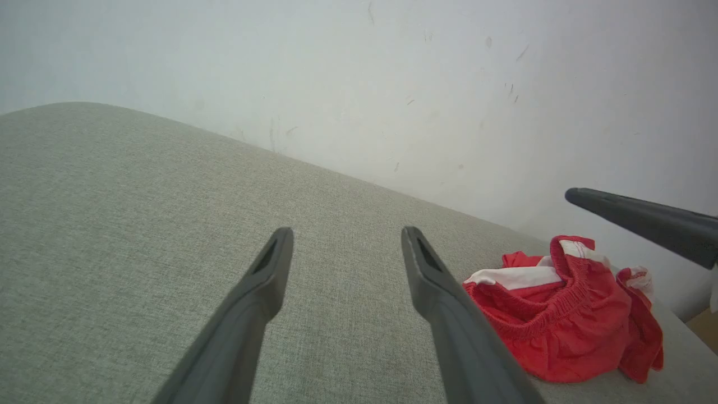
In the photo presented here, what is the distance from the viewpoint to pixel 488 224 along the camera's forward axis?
44.4cm

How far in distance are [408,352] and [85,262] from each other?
0.746 ft

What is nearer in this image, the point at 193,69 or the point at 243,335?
the point at 243,335

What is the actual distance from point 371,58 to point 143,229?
1.370 feet

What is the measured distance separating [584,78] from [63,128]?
0.769 m

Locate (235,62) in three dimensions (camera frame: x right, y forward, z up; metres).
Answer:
(-0.214, 0.483, 0.236)

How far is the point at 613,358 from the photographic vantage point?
0.733ft

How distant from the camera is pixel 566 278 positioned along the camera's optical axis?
0.825 ft

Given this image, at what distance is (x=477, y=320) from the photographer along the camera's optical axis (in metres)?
0.066

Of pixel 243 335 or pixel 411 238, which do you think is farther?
pixel 411 238

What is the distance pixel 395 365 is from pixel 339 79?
0.449 metres

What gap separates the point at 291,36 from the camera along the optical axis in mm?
459

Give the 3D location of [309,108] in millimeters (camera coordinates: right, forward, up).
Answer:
(-89, 521, 164)

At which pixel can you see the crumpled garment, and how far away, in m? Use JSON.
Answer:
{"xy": [561, 327], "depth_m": 0.219}

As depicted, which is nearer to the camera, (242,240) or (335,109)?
(242,240)

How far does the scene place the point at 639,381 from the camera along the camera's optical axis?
0.241 m

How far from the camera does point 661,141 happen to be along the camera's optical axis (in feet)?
1.712

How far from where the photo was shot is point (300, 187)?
0.341 meters
